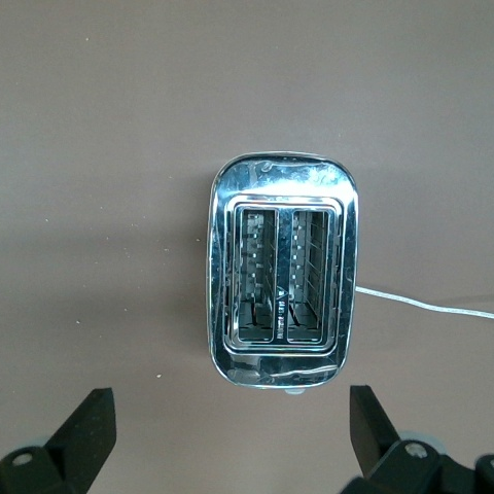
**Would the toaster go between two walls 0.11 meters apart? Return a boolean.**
false

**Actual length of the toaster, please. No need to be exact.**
about 0.25 meters

